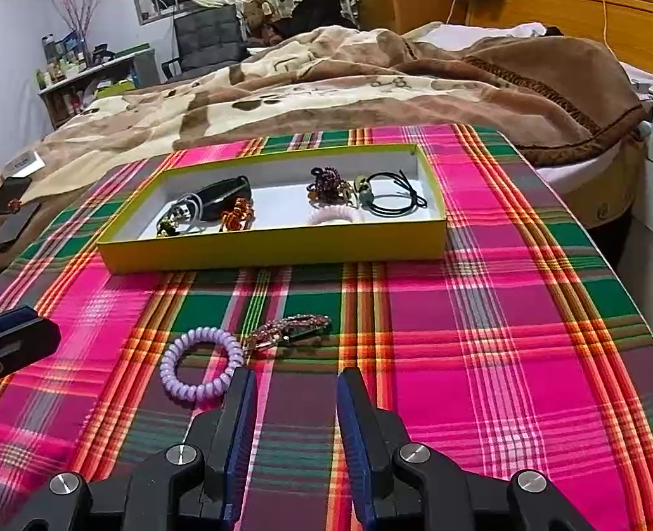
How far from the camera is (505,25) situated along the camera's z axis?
4.818 feet

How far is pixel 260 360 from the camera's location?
0.219 metres

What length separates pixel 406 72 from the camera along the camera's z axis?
1.152 meters

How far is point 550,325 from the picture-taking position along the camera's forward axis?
0.701 ft

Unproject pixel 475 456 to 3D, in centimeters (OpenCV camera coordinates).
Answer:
(7.1, 8.7, 15.6)

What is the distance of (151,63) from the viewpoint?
2.224 m

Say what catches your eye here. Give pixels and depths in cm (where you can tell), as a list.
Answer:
- yellow-green tray [278, 247]: 27.7 cm
- brown beaded bracelet [291, 332]
- plaid tablecloth [487, 332]: 21.7 cm
- lilac spiral hair tie [202, 367]

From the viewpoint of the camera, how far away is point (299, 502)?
0.148 m

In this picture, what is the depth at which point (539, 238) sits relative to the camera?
0.281m

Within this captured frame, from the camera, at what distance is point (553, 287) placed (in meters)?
0.239

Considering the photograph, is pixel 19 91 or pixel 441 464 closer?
pixel 441 464

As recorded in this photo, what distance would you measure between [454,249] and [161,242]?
22.2 cm

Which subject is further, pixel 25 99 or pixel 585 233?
pixel 25 99

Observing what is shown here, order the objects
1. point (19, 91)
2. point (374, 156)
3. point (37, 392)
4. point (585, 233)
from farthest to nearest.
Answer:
point (19, 91) → point (374, 156) → point (585, 233) → point (37, 392)

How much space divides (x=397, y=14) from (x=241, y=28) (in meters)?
1.100

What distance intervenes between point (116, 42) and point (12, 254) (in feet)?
8.144

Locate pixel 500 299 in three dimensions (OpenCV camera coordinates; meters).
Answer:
(0.114, 0.021, 0.237)

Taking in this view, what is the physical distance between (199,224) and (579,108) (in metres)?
0.801
